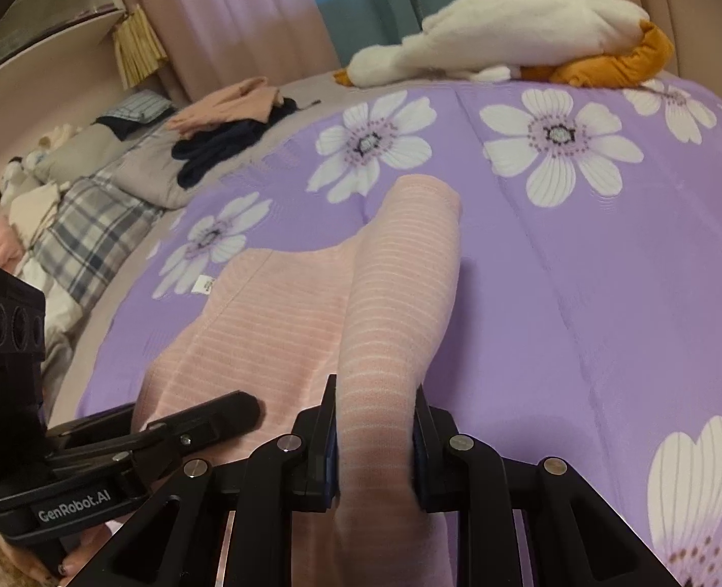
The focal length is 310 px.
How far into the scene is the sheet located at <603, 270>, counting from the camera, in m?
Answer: Approximately 0.207 m.
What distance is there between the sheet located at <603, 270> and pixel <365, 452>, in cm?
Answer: They're about 24.9 cm apart.
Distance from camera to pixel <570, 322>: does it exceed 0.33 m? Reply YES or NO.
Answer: NO
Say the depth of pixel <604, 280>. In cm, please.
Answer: It's roughly 20.2 cm from the lens.
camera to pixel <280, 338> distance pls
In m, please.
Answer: Pixel <280, 338> sits about 0.162 m away.
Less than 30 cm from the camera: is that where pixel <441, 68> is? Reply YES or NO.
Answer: NO
